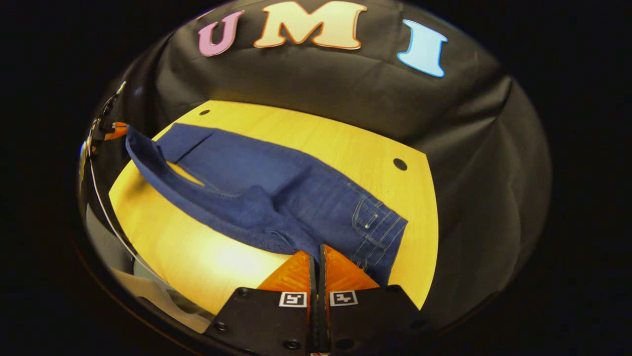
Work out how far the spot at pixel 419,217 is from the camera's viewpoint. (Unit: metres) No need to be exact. Approximately 0.35 m.
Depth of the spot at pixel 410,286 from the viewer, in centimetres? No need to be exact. Around 23 cm.
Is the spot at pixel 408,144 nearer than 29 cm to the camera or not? no
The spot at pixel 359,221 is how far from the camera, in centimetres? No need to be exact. I'd say 31 cm.
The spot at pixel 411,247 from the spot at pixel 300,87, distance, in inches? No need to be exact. ~26 in
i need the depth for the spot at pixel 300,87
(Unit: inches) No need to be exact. Close to 19 in.
